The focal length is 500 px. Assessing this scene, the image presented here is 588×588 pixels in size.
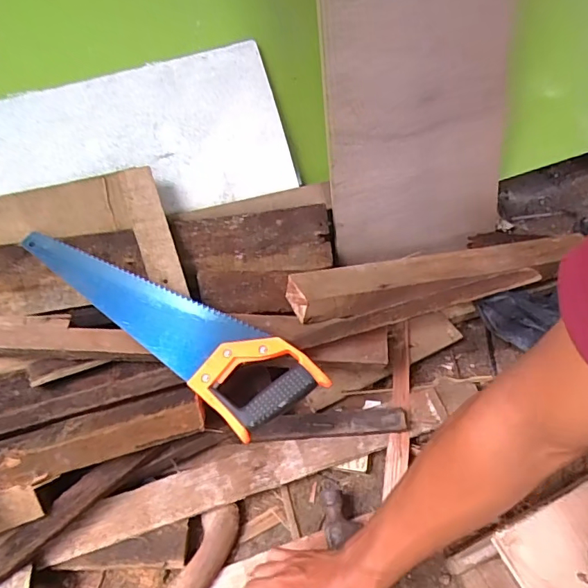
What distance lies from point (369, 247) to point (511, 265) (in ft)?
0.72

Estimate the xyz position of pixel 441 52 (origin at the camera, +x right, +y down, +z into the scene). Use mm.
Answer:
(217, -357, 733)

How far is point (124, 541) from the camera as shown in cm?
60.4

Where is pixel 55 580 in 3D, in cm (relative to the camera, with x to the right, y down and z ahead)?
(-28.9, 34.7, 60.1)

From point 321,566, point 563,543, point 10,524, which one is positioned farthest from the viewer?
point 10,524

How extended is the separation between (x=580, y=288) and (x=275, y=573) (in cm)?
42.0

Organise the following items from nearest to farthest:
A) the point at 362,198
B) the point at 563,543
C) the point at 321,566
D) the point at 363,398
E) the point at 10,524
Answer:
the point at 563,543 → the point at 321,566 → the point at 10,524 → the point at 363,398 → the point at 362,198

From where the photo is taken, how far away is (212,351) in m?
0.61

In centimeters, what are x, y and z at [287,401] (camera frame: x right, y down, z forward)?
(-0.8, 12.3, 56.8)

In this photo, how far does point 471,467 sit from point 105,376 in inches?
18.86

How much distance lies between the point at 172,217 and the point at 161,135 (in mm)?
131

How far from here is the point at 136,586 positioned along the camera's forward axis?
622 millimetres

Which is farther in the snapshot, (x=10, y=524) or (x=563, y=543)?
(x=10, y=524)

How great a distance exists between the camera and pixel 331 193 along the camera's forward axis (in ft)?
2.55

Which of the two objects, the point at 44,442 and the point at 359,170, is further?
the point at 359,170

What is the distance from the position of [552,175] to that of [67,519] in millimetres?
1050

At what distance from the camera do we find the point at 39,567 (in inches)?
22.95

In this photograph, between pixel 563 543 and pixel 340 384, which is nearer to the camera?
pixel 563 543

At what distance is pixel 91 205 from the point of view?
2.301 feet

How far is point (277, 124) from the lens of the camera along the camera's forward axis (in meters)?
0.78

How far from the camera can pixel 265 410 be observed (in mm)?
565

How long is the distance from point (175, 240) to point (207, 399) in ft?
0.83

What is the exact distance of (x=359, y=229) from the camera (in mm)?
807
